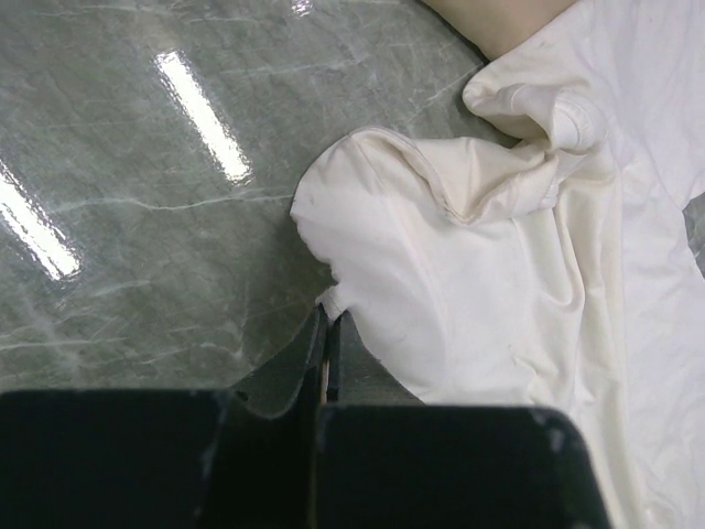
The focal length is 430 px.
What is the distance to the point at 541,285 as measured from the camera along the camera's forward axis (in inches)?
13.03

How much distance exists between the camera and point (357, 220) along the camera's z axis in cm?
23.6

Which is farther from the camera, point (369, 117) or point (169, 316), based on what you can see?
point (369, 117)

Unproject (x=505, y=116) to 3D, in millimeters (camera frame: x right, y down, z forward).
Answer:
(100, -97, 277)

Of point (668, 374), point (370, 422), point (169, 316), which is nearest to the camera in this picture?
point (370, 422)

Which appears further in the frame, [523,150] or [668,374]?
[668,374]

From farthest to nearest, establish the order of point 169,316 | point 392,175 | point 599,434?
point 599,434, point 392,175, point 169,316

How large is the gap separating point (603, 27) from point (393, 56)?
0.15 metres

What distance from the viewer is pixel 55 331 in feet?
0.70

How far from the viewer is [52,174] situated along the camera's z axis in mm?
203

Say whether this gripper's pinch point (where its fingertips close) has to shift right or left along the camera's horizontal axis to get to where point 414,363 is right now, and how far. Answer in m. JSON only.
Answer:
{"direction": "right", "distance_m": 0.042}

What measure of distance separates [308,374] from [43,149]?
19.1cm

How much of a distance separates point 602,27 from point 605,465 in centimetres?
37.1

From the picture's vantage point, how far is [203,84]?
224mm

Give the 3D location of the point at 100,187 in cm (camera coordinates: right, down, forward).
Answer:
(-12.4, -3.9, 21.2)

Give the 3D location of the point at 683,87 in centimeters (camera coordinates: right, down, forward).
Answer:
(29.7, -16.0, 38.1)

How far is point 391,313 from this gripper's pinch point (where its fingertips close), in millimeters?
86

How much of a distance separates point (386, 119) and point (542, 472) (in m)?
0.26

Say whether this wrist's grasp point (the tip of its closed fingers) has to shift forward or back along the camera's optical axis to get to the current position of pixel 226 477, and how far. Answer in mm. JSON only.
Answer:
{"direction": "back", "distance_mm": 112}

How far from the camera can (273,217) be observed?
0.820 ft

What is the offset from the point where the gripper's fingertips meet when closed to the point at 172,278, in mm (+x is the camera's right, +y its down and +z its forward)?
(-91, -12, 83)

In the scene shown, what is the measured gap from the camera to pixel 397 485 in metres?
0.03

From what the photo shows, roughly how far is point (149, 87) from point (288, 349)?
177 millimetres

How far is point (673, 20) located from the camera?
362mm

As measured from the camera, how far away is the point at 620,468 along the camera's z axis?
0.40 meters

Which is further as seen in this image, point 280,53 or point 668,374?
point 668,374

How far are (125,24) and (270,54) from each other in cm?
7.1
